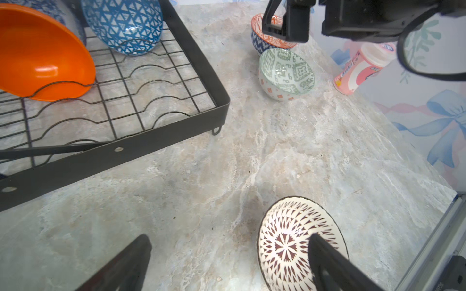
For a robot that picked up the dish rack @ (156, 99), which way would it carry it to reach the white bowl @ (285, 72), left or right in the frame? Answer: Right
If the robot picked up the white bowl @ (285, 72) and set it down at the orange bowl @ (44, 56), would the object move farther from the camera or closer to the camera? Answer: Closer
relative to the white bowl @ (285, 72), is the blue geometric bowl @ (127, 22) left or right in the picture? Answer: Left
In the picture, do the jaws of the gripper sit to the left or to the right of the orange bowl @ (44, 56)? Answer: Right
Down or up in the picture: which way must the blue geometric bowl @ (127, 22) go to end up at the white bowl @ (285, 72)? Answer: Down
